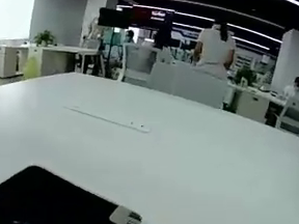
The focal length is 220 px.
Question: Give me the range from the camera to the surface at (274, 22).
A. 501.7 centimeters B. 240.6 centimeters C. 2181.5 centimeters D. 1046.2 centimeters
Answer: A

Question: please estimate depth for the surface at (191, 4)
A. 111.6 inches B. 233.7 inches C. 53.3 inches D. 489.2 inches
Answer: B

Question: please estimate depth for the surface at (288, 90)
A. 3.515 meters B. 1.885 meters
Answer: A

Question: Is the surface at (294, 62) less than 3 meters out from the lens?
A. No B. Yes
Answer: A

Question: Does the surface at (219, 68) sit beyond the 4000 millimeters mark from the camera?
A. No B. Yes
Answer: A

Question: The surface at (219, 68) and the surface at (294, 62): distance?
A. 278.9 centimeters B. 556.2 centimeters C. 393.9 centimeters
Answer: C

